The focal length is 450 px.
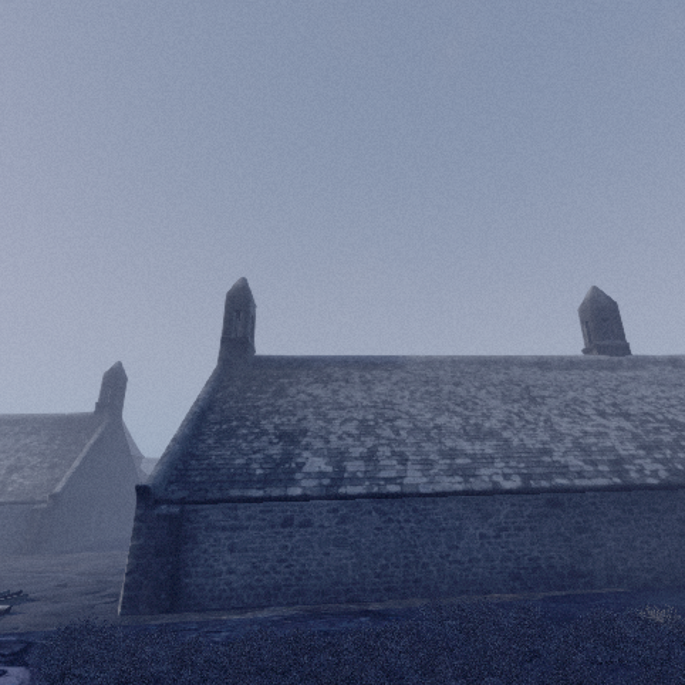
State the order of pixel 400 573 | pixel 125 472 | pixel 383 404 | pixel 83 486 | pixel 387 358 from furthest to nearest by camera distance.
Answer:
pixel 125 472 > pixel 83 486 > pixel 387 358 > pixel 383 404 > pixel 400 573

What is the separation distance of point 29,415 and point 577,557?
39.0 m

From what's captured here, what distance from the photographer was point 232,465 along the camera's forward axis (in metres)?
15.5

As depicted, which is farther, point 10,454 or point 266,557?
point 10,454

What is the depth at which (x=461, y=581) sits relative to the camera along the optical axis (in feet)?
45.0

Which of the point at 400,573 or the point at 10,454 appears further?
the point at 10,454

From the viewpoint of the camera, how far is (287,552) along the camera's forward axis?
13934 mm

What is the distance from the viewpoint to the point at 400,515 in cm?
1424

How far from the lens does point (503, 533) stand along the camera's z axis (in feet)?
46.3

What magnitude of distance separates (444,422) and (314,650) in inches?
403

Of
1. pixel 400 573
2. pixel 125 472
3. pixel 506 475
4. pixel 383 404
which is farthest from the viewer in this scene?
pixel 125 472

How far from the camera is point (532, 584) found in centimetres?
1369

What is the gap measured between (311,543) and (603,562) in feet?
29.3

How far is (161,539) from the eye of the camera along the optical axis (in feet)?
44.9

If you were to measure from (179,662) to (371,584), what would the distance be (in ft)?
21.6

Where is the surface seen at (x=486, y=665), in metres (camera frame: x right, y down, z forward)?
(2.28, 5.04, 7.31)

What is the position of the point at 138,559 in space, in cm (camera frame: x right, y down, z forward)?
(-561, 600, 1354)

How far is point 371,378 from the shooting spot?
20.5 metres

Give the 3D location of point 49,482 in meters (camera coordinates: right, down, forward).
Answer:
(-18.35, 8.74, 30.73)

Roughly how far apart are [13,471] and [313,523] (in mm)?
27003

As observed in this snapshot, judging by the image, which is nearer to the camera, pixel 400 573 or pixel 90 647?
pixel 90 647

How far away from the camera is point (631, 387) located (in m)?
20.1

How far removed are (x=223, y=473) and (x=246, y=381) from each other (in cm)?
564
